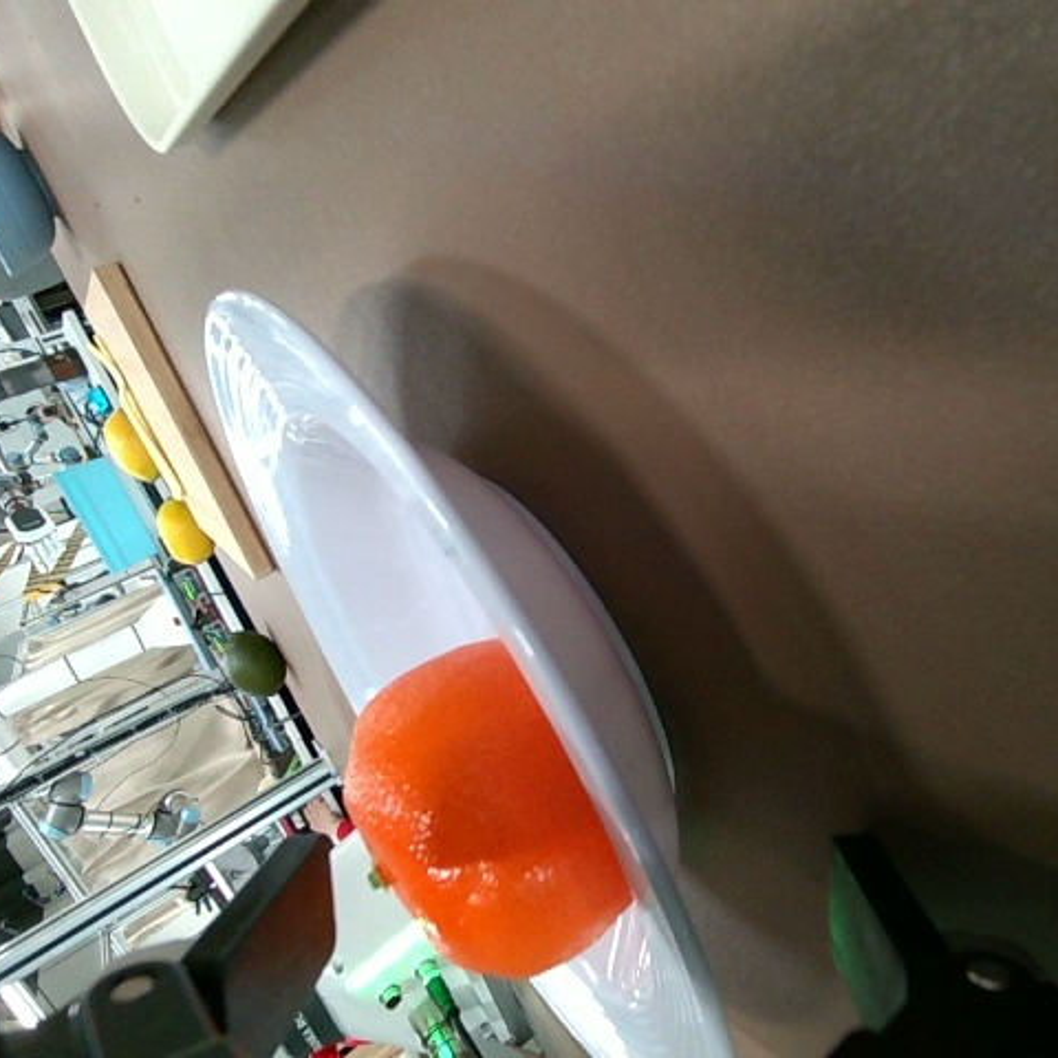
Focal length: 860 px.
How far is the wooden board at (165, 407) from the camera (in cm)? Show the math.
Physical size: about 23.4 cm
Edge pixels: (95, 272), (253, 575)
Apparent size = sqrt((253 - 95)^2 + (575 - 272)^2) = 342 px
Depth = focal length * physical size / apparent size = 860 * 23.4 / 342 = 58.8 cm
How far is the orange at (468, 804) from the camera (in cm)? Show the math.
Physical size: about 6.9 cm
Edge pixels: (400, 677), (554, 964)
Apparent size = sqrt((554 - 400)^2 + (964 - 677)^2) = 326 px
Depth = focal length * physical size / apparent size = 860 * 6.9 / 326 = 18.2 cm
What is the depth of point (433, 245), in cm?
17.0
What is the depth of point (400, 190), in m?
0.171
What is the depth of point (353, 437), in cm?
15.0
